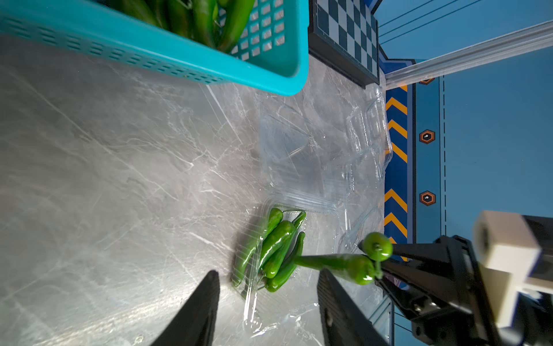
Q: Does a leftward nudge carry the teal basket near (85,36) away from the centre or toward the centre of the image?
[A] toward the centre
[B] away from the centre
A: B
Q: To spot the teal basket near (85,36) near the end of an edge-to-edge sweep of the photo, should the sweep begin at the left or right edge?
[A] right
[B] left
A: A
